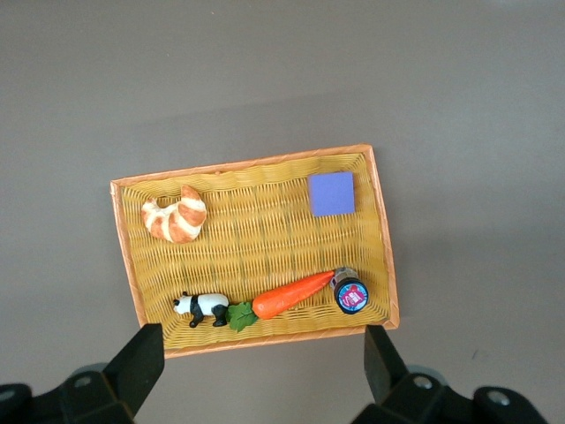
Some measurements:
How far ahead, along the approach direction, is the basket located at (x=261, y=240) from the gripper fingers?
about 15.9 inches
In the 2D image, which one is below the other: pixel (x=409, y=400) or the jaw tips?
pixel (x=409, y=400)
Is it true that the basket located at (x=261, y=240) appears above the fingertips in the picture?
yes
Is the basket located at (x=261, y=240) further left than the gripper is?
yes
